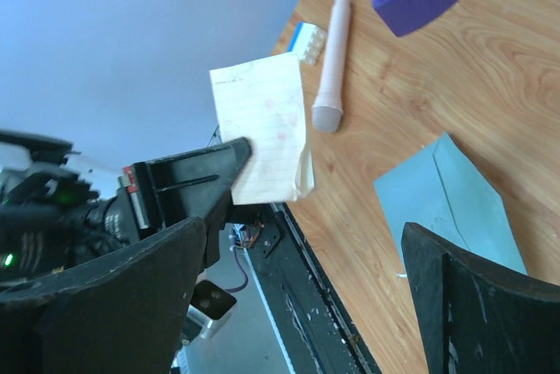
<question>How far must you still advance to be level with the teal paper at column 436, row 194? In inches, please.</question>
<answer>6.5</answer>
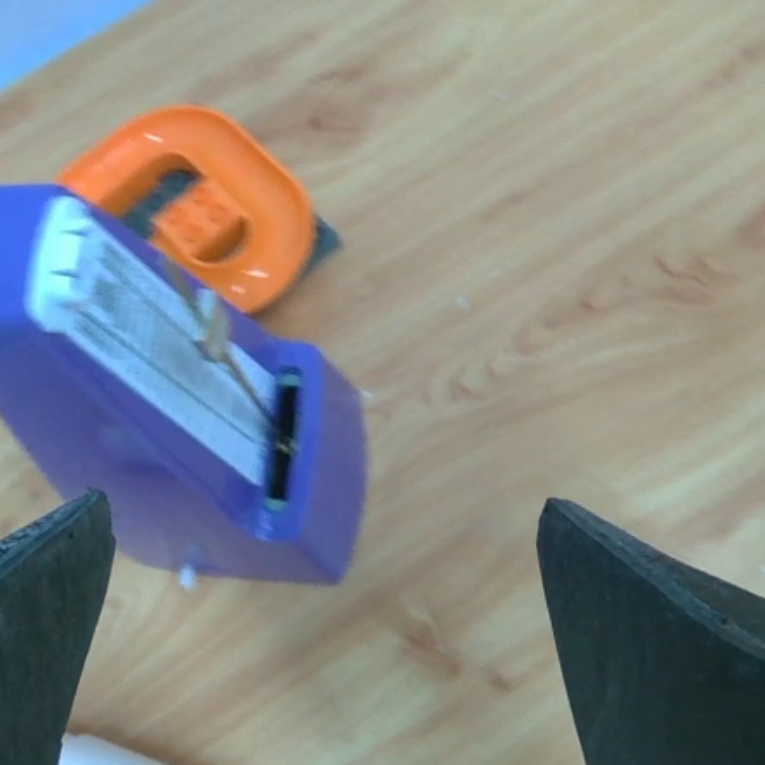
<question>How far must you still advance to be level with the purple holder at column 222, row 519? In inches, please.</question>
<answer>2.2</answer>
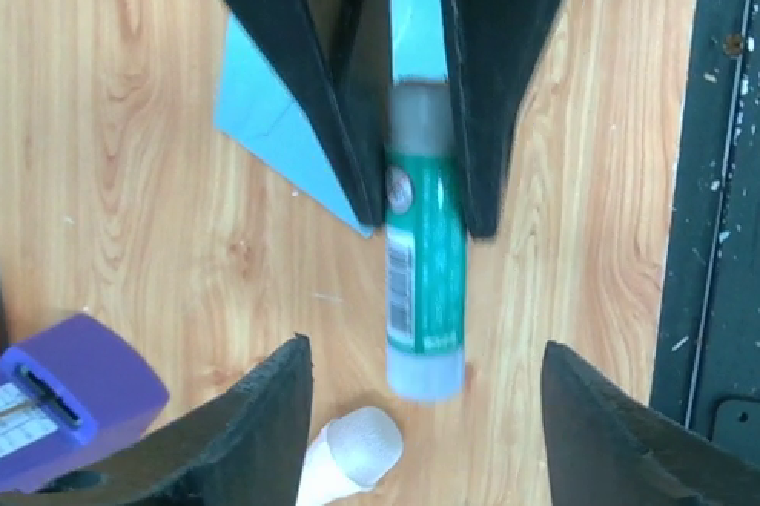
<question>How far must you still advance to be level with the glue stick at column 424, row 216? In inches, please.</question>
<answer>0.8</answer>
